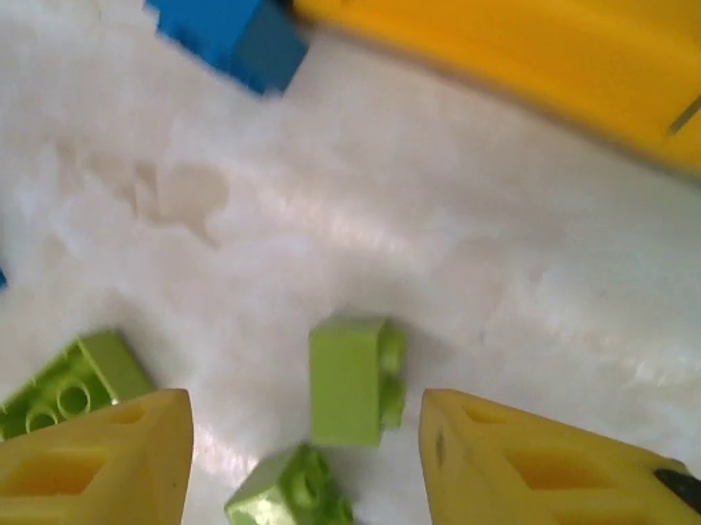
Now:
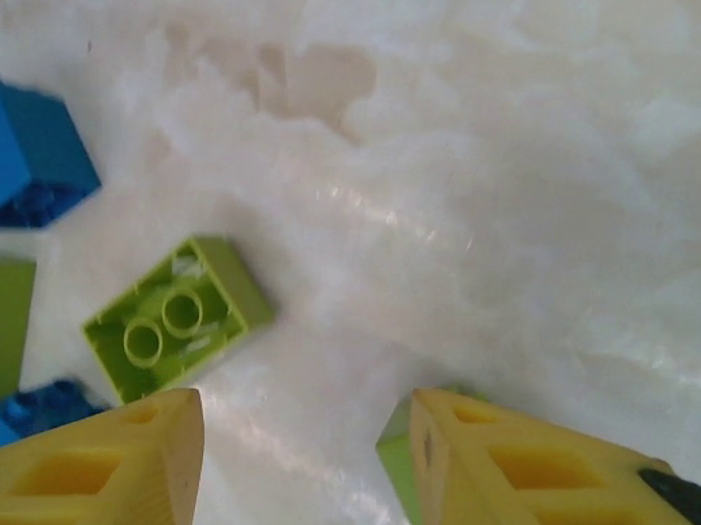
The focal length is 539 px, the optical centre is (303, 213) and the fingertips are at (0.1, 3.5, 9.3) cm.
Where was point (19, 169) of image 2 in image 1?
out of view
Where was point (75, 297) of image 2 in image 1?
out of view
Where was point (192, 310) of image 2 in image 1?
[82, 398]
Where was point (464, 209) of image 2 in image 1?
[301, 299]
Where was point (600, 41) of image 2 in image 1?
[397, 165]
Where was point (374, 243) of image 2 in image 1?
[234, 329]
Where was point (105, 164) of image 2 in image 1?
[9, 263]
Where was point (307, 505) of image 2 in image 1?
out of view
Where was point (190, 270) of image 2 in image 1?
[79, 365]
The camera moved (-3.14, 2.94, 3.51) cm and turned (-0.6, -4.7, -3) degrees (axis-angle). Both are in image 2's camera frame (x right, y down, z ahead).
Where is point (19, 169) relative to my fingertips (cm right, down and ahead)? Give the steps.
In image 1: out of view, so can't triangulate
Estimated depth ≈ 16.0 cm
Right of the camera = (x - centre x) · depth / focal length = (19 - 303) · 16.0 / 539 = -8.4 cm
Down from the camera = (y - centre y) · depth / focal length = (169 - 213) · 16.0 / 539 = -1.3 cm
Offset = (right, down, depth) - fingertips = (-8.4, -1.3, 16.0) - (0.1, 3.5, 9.3) = (-8.5, -4.8, 6.7) cm
Would the fingertips close on that exact spot? no
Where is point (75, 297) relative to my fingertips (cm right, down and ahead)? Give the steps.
In image 1: out of view, so can't triangulate
Estimated depth ≈ 19.1 cm
Right of the camera = (x - centre x) · depth / focal length = (75 - 303) · 19.1 / 539 = -8.1 cm
Down from the camera = (y - centre y) · depth / focal length = (297 - 213) · 19.1 / 539 = 3.0 cm
Offset = (right, down, depth) - fingertips = (-8.1, 3.0, 19.1) - (0.1, 3.5, 9.3) = (-8.2, -0.5, 9.8) cm
Would the fingertips close on that exact spot? no
